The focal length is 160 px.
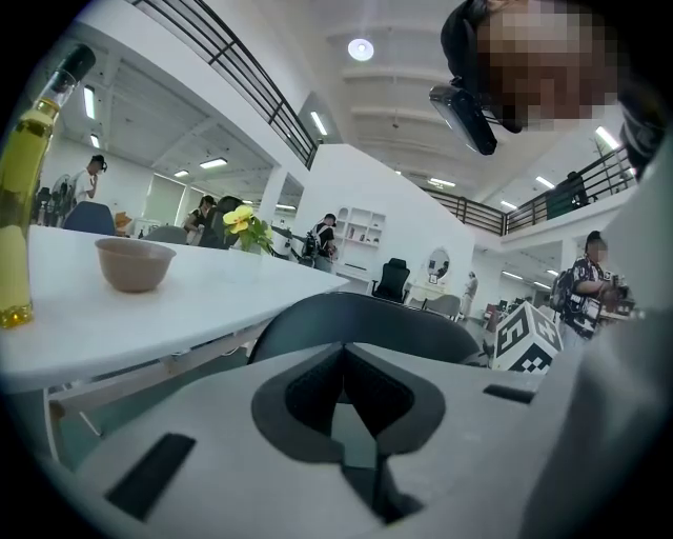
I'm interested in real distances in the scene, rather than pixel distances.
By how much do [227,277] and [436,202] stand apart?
337.8 cm

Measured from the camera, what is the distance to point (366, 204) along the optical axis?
2.915m

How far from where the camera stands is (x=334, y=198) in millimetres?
3081

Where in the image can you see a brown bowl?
(133, 264)

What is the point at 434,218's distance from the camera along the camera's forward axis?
2631mm

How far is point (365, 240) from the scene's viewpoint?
288.6 cm

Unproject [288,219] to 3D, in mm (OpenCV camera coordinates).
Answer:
(-1963, -1862, 5903)

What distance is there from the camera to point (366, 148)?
18.442ft

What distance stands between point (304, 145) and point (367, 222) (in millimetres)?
2616

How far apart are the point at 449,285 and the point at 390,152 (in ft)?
18.653

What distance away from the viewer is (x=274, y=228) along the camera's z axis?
2159 mm

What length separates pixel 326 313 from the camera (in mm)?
231

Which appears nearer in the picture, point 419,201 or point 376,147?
point 419,201

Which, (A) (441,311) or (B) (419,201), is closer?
(A) (441,311)

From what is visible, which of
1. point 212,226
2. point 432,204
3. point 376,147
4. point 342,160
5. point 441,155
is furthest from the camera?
point 376,147

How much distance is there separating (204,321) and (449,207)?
17.345ft

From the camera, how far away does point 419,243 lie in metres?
2.705

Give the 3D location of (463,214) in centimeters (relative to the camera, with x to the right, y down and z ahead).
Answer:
(356.2, -151.1, 372.3)
